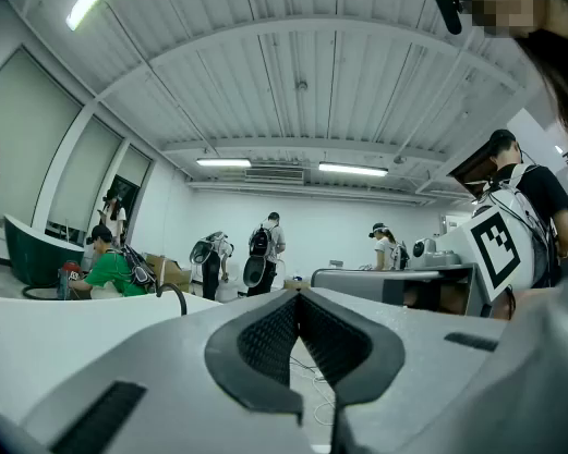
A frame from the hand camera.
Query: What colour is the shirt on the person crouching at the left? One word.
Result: Green
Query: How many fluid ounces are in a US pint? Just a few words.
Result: 16 US fluid ounces
Query: Work out whether the spot at pixel [307, 191] or the spot at pixel [355, 130] is the more distant one.
Result: spot at pixel [307, 191]
Query: I'd like to know which is nearer the camera: the spot at pixel [255, 94] or the spot at pixel [157, 197].
Result: spot at pixel [255, 94]
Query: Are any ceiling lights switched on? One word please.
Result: Yes
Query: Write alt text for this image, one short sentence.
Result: Wide-angle gripper view of several people wearing backpacks and caps in a bright white room.
Query: Estimate how far from the lens the spot @ [183, 301] is. In m, please. Number only.
Result: 0.61
